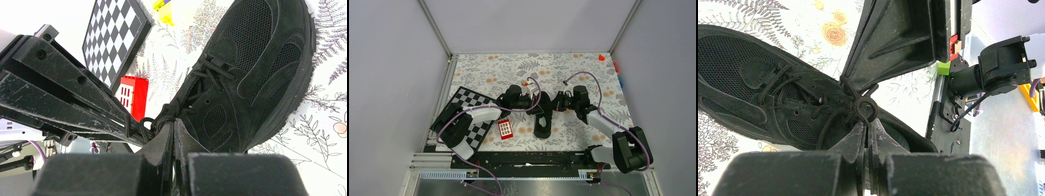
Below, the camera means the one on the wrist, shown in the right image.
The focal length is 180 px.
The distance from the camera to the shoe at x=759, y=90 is 15.1 centimetres.
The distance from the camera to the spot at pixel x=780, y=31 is 24.4 centimetres.
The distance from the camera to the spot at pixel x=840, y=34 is 29.6 centimetres.
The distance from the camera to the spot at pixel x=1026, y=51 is 28.4 centimetres.
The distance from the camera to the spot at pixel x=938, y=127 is 35.9 centimetres.
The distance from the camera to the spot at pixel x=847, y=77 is 13.8 centimetres.
